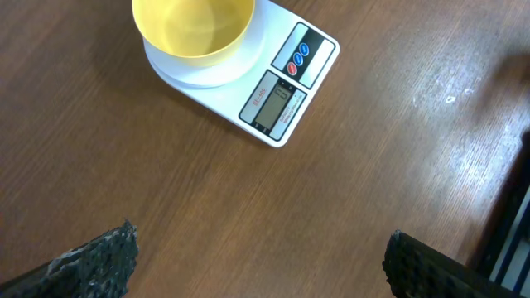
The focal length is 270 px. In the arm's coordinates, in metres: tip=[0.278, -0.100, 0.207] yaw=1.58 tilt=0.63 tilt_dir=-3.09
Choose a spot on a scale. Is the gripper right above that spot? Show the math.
Scale: at (258, 88)
Spot straight below the gripper: (269, 211)
Offset right in the picture ≈ -0.014 m
Offset up in the picture ≈ 0.140 m
Picture right, in the arm's axes = (cos(yaw), sin(yaw)) = (cos(1.58), sin(1.58)) = (-0.009, 1.000)
Picture up, in the arm's axes = (-sin(yaw), cos(yaw)) = (-1.000, -0.009)
Move = offset right × picture right + offset up × picture up = -0.014 × (-0.009, 1.000) + 0.140 × (-1.000, -0.009) = (-0.140, -0.015) m
New position = tip + move = (0.278, -0.100) + (-0.140, -0.015) = (0.138, -0.115) m
Distance to move = √((-0.140)² + (-0.015)²) = 0.141 m
Lined up (within 0.02 m)? 0.141 ≥ 0.02, so no
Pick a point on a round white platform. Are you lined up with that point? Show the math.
Round white platform: at (210, 77)
Spot straight below the gripper: (269, 211)
Offset right in the picture ≈ -0.066 m
Offset up in the picture ≈ 0.147 m
Picture right, in the arm's axes = (cos(yaw), sin(yaw)) = (cos(1.58), sin(1.58)) = (-0.009, 1.000)
Picture up, in the arm's axes = (-sin(yaw), cos(yaw)) = (-1.000, -0.009)
Move = offset right × picture right + offset up × picture up = -0.066 × (-0.009, 1.000) + 0.147 × (-1.000, -0.009) = (-0.146, -0.067) m
New position = tip + move = (0.278, -0.100) + (-0.146, -0.067) = (0.132, -0.167) m
Distance to move = √((-0.146)² + (-0.067)²) = 0.161 m
Lined up (within 0.02 m)? 0.161 ≥ 0.02, so no
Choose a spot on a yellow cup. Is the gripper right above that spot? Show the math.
Yellow cup: at (194, 28)
Spot straight below the gripper: (269, 211)
Offset right in the picture ≈ -0.086 m
Offset up in the picture ≈ 0.202 m
Picture right, in the arm's axes = (cos(yaw), sin(yaw)) = (cos(1.58), sin(1.58)) = (-0.009, 1.000)
Picture up, in the arm's axes = (-sin(yaw), cos(yaw)) = (-1.000, -0.009)
Move = offset right × picture right + offset up × picture up = -0.086 × (-0.009, 1.000) + 0.202 × (-1.000, -0.009) = (-0.201, -0.088) m
New position = tip + move = (0.278, -0.100) + (-0.201, -0.088) = (0.077, -0.188) m
Distance to move = √((-0.201)² + (-0.088)²) = 0.219 m
Lined up (within 0.02 m)? 0.219 ≥ 0.02, so no
